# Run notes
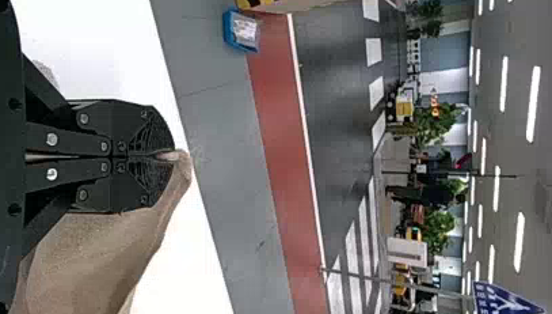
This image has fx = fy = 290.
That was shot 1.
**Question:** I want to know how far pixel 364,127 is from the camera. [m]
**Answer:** Approximately 5.78 metres

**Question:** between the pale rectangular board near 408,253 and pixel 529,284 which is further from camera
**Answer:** The pale rectangular board near 408,253

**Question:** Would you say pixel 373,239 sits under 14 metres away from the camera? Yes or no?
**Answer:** Yes

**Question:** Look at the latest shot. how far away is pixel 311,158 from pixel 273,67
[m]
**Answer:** Approximately 1.18 metres

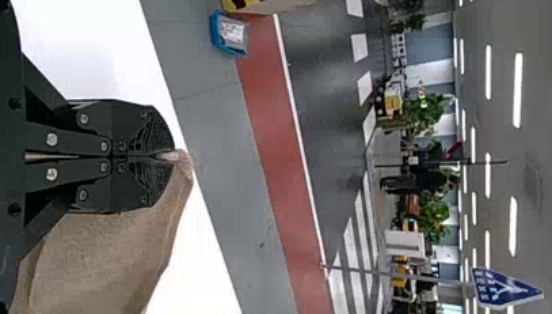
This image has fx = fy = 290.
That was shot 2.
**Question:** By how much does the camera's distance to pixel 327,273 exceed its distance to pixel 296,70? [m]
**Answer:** Approximately 0.52 metres

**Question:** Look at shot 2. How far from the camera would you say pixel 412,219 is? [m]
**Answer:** Approximately 9.15 metres

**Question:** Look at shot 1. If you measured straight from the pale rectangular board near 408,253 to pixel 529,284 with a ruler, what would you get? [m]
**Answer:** Approximately 2.21 metres

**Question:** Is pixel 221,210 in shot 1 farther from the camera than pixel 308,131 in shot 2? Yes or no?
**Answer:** No

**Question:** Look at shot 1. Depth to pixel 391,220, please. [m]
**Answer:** Approximately 8.69 metres

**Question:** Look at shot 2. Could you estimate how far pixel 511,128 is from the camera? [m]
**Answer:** Approximately 5.49 metres

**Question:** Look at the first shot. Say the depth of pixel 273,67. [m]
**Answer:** Approximately 2.51 metres

